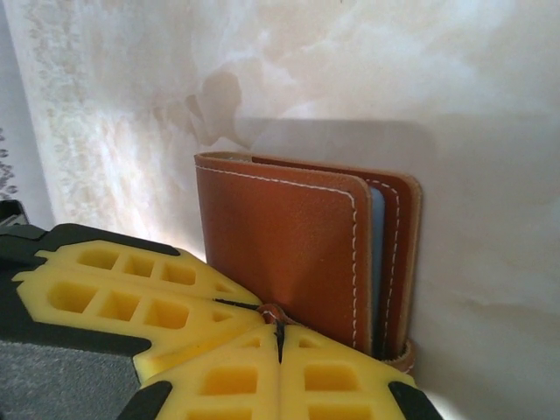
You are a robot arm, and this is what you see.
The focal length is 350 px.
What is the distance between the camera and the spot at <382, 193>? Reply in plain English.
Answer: About 76 mm from the camera.
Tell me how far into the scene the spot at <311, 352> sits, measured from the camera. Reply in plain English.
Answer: 74 mm or so.
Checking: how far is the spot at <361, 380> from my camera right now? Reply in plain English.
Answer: Maybe 64 mm.
